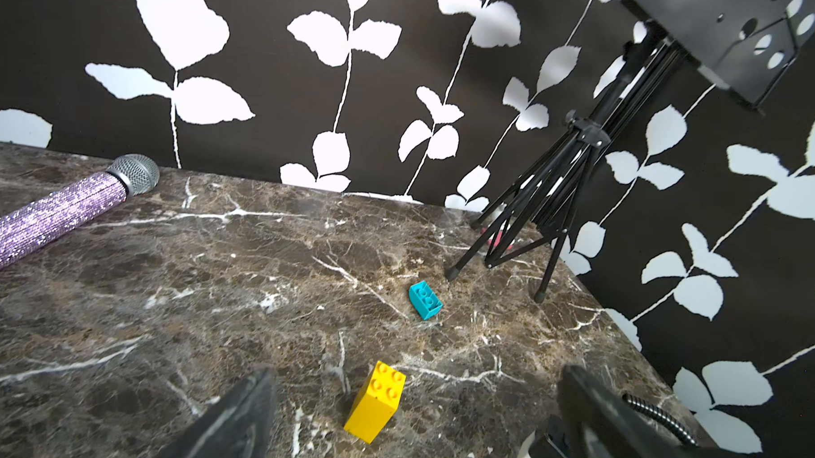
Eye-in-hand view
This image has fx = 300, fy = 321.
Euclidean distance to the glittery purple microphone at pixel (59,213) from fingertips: 43.8 cm
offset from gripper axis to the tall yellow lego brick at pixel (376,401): 3.2 cm left, 18.0 cm down
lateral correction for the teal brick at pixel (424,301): 1.9 cm right
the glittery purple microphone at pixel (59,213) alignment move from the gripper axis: 37.3 cm left, 6.0 cm down
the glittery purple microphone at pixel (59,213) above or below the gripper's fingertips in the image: above
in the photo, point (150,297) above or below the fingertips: above
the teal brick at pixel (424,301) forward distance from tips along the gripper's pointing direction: 28.8 cm
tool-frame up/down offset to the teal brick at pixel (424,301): 23.6 cm down
